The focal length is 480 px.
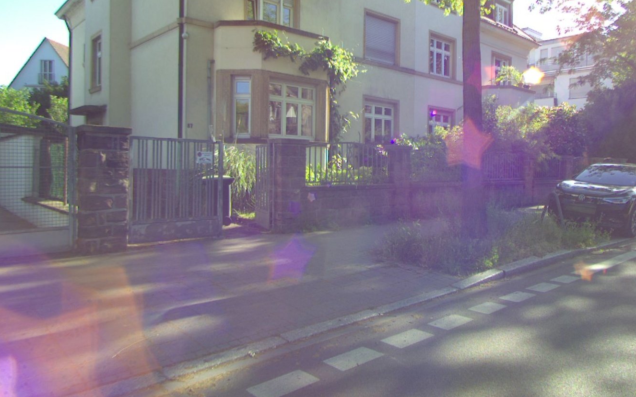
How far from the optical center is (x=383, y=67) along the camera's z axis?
18.2 meters

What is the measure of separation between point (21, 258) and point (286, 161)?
448 cm

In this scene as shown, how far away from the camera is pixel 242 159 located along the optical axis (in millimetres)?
12319

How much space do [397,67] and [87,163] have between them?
1409 cm

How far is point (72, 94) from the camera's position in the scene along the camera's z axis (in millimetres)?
22330

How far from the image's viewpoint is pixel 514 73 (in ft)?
74.6

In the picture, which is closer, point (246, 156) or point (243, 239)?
point (243, 239)

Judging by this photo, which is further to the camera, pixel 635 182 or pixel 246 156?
pixel 246 156

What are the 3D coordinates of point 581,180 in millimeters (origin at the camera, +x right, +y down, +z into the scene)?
(6432, -406, 11285)

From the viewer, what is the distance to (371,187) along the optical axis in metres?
10.9

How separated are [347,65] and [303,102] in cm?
218

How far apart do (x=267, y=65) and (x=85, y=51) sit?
8855 millimetres

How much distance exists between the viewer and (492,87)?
22.3 metres

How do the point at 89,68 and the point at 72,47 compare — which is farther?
the point at 72,47

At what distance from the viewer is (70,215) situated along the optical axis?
707 centimetres

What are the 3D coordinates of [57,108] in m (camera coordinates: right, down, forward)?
(-13.59, -4.57, 25.47)

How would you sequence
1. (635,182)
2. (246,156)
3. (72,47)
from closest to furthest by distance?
(635,182) < (246,156) < (72,47)

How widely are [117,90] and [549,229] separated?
13.8m

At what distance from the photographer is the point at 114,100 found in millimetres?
16154

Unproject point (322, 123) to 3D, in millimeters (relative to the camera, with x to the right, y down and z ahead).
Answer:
(146, -2257, 14750)

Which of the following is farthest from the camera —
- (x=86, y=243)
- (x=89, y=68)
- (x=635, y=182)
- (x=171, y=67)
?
(x=89, y=68)

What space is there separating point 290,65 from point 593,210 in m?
8.75

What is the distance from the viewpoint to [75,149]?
709 centimetres
